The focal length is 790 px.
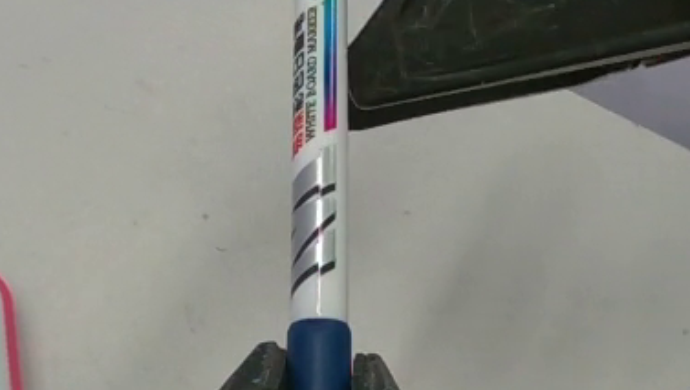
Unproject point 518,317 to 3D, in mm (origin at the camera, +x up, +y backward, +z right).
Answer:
(-83, -526, 117)

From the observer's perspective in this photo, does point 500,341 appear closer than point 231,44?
Yes

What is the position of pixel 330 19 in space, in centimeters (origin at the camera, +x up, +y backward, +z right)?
(3.3, -15.4, -0.3)

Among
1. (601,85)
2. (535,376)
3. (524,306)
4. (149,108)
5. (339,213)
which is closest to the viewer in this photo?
(339,213)

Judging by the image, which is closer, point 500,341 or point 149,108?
point 500,341

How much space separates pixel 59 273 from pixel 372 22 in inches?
14.90

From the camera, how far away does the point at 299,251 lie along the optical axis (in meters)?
0.13

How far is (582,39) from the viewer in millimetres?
165

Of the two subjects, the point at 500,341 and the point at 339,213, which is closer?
the point at 339,213

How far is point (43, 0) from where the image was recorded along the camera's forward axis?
0.66 meters

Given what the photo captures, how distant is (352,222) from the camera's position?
21.97 inches

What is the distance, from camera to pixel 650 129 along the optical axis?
0.73 m

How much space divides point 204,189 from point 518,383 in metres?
0.25

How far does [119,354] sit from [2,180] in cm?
15.9

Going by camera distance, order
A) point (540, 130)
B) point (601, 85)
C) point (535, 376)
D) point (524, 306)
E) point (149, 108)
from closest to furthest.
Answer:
point (535, 376)
point (524, 306)
point (149, 108)
point (540, 130)
point (601, 85)

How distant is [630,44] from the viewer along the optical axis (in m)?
0.16

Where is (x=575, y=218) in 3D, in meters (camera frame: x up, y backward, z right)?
(-0.019, -0.599, 0.174)

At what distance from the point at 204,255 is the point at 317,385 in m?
0.40

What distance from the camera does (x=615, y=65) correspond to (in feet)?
0.59

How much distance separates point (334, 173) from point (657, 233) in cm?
52.9

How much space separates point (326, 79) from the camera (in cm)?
14.6

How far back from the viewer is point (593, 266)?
56.9cm

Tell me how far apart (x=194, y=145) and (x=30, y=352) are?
0.20 m
